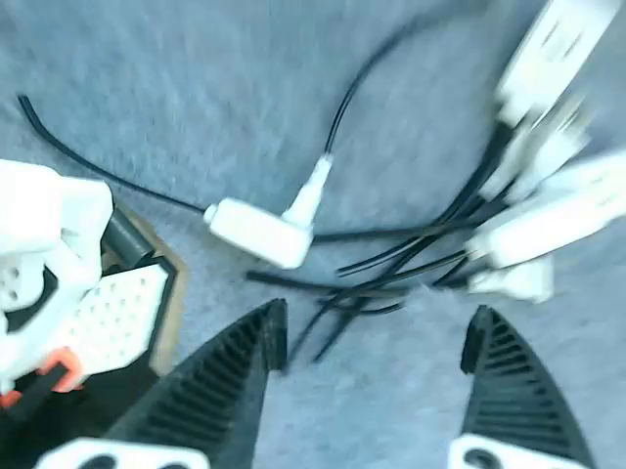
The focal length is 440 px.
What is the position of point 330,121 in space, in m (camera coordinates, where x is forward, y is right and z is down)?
(0.243, 0.003, -0.062)

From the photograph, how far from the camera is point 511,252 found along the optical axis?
0.702 feet

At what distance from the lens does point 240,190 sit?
0.818 feet

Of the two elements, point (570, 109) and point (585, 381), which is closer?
point (570, 109)

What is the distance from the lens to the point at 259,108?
24.4cm

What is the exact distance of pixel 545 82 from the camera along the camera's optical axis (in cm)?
21.6

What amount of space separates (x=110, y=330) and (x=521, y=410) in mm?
223

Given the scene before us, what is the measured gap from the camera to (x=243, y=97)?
244 mm

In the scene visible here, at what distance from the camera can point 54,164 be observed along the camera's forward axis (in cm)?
25.3

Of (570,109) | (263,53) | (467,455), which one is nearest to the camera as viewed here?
(467,455)

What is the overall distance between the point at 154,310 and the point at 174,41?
0.149 m

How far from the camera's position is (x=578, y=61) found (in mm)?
210

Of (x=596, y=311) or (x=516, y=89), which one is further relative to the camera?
(x=596, y=311)

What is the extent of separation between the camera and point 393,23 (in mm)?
234

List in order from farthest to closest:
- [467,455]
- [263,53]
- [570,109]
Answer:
[263,53] → [570,109] → [467,455]

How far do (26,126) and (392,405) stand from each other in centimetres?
26.4

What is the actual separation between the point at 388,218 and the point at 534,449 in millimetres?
177

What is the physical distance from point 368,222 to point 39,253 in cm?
15.9

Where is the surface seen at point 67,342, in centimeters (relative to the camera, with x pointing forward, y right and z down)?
(24.5, -14.2, 5.9)

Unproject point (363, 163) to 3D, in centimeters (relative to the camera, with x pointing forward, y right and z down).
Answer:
(24.4, 2.2, -4.0)

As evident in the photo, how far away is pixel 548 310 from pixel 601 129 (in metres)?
0.101

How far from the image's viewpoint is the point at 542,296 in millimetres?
237

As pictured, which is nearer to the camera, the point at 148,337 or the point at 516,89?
the point at 516,89
